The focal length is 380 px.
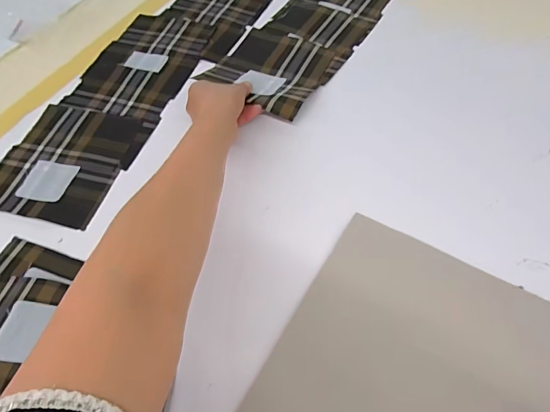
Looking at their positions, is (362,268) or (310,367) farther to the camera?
(362,268)

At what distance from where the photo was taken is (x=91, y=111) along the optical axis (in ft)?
1.694

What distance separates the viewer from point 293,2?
0.631 meters

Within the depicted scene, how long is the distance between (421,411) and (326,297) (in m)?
0.117

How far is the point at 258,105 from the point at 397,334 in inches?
12.00

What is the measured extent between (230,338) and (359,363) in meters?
0.115

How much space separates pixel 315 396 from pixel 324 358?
0.102ft

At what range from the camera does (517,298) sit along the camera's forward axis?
35.0 cm

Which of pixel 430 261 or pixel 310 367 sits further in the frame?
pixel 430 261

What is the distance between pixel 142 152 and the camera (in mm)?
477

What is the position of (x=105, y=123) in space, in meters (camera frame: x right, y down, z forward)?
(-0.221, -0.107, 0.502)

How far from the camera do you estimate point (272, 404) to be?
1.013 ft

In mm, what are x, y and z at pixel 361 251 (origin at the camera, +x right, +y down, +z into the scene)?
(86, 45, 377)

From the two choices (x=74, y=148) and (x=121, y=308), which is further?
(x=74, y=148)

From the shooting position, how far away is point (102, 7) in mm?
645

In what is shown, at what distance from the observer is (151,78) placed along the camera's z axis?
54.7 centimetres

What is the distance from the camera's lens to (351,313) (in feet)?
1.146

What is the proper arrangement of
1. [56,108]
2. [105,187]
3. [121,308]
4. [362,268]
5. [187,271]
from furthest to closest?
[56,108] > [105,187] > [362,268] > [187,271] > [121,308]

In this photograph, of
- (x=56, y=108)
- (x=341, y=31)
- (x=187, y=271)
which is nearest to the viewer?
(x=187, y=271)

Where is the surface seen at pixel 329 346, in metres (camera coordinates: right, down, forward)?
(0.048, 0.124, 0.336)

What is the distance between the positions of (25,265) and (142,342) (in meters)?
0.242

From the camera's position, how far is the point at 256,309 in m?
0.362
